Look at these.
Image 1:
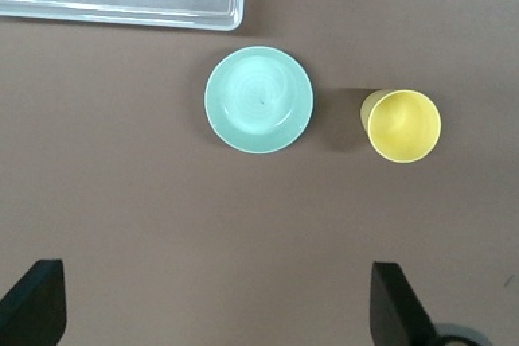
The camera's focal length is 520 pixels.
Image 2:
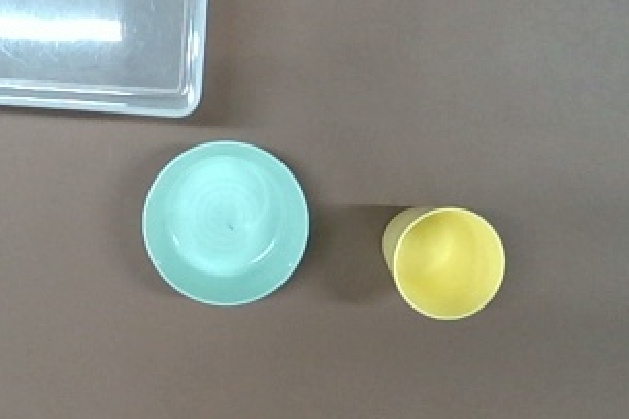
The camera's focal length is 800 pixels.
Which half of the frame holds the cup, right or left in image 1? Right
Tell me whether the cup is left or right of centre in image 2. Right
